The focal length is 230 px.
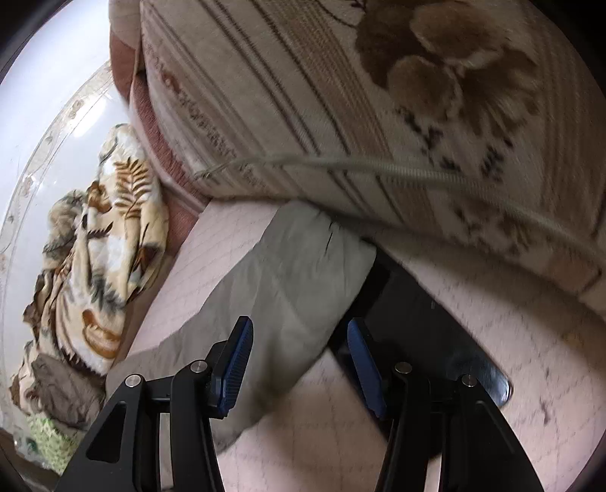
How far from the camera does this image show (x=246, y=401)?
6.50 inches

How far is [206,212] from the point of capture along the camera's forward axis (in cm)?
47.2

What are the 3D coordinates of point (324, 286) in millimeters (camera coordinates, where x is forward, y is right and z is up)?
(170, 19, -19)

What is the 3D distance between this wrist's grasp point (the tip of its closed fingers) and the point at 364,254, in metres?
0.071

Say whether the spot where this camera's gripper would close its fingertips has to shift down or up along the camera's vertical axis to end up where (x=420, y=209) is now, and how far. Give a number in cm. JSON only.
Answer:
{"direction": "up", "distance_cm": 6.6}

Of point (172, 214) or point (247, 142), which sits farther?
point (172, 214)

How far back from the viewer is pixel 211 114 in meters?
0.187

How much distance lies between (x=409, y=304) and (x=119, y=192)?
53.6 centimetres

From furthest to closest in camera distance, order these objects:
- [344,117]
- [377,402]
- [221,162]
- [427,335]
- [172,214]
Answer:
1. [172,214]
2. [221,162]
3. [427,335]
4. [344,117]
5. [377,402]

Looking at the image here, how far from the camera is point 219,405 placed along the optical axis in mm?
60

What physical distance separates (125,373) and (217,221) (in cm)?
30.5

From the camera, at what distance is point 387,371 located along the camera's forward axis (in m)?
0.070

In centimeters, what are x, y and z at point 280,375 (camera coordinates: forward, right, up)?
(16.6, -1.5, -9.0)

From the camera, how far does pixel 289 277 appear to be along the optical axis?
0.622 ft

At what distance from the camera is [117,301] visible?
36.1 cm

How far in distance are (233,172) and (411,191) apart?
0.829ft

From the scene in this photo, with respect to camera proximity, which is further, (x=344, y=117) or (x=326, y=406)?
(x=326, y=406)

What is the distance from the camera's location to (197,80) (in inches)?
5.74

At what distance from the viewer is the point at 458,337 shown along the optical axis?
112mm

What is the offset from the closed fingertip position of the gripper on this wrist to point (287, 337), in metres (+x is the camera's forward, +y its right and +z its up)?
(0.040, -0.010, -0.021)

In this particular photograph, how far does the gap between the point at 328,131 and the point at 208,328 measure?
8.51 inches

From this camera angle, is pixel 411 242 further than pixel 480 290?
Yes

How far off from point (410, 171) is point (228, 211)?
1.189 ft

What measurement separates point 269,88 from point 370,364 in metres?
0.152

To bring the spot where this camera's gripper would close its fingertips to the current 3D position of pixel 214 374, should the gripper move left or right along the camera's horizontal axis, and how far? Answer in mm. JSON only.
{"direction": "left", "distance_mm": 31}

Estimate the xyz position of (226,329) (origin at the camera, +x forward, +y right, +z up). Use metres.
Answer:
(0.210, -0.069, -0.065)

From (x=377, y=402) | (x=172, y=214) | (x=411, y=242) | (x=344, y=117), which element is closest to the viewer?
(x=377, y=402)
